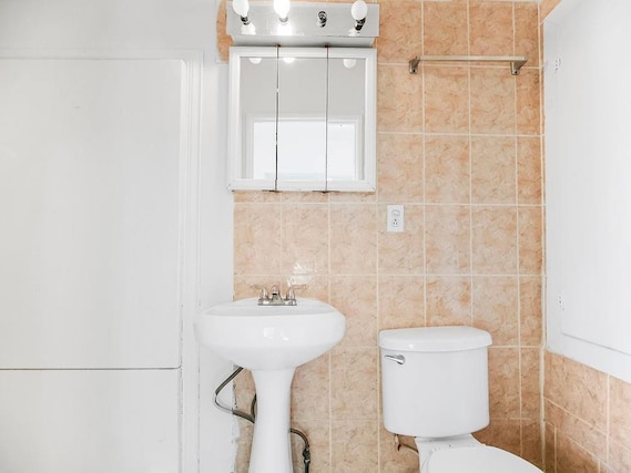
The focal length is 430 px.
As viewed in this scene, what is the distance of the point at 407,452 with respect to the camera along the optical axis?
162cm

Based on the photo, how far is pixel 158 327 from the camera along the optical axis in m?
1.55

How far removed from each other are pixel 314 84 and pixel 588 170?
38.1 inches

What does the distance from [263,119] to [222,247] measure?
501 mm

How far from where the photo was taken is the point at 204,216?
1605mm

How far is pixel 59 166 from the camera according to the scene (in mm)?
1538

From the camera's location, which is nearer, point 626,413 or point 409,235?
point 626,413

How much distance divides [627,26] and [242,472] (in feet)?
6.27

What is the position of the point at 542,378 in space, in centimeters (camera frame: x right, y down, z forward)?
(87, 54, 166)

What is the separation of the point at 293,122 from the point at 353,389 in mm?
1023

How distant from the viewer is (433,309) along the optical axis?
1643mm

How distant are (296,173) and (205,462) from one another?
112cm

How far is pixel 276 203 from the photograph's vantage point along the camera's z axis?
1617mm

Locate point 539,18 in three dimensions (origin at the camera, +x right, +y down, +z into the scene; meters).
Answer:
(0.88, -0.86, 1.69)

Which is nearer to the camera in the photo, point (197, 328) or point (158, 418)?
point (197, 328)

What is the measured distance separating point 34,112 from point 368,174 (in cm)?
124

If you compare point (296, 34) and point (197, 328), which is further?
point (296, 34)

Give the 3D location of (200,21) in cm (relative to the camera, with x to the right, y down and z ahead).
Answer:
(-44, -82, 162)

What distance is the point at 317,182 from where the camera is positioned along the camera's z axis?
157 centimetres

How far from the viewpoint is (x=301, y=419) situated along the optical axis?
1.60 m

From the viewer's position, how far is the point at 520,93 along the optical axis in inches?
66.3
